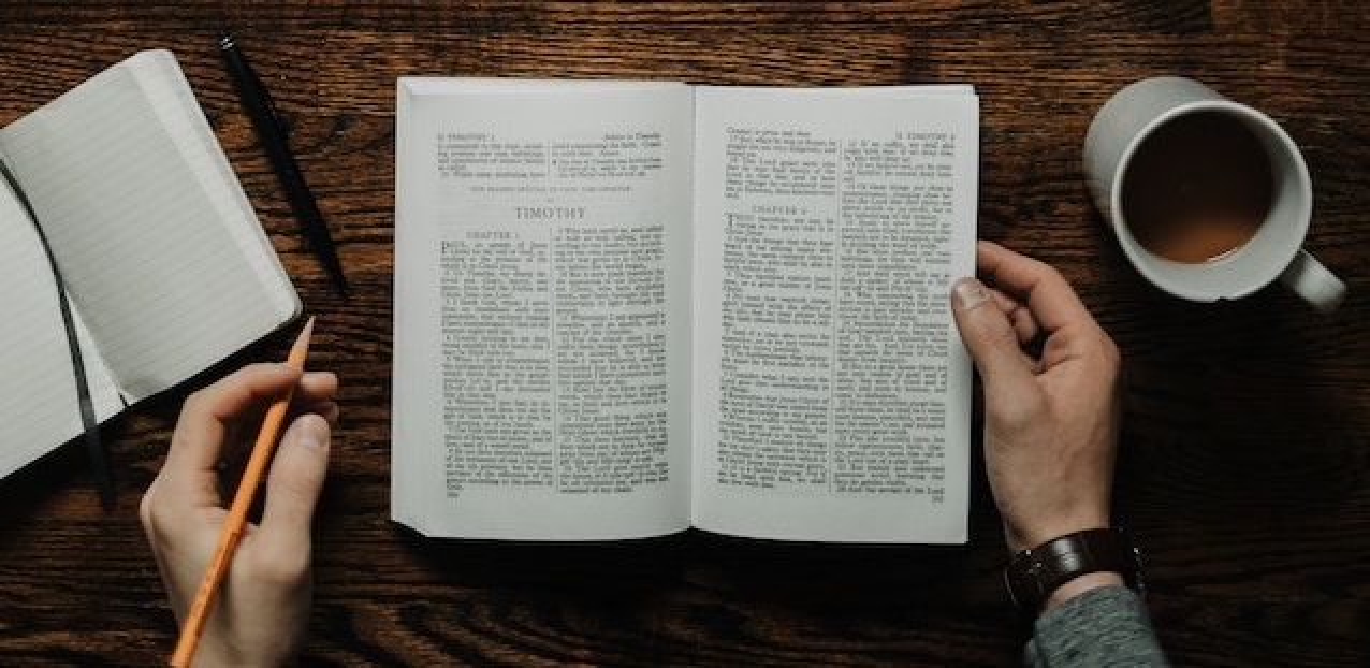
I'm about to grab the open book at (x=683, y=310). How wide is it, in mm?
I'd say 258 mm.
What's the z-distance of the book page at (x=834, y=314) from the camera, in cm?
86.4 cm or so.
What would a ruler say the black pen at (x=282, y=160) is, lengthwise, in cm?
Around 13.5 cm long.
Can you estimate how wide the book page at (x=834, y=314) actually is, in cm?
11.8 cm or so.
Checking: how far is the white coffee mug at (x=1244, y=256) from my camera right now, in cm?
Roughly 81.4 cm from the viewpoint.
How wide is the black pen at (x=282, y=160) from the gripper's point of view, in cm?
I'd estimate 1.0 cm.
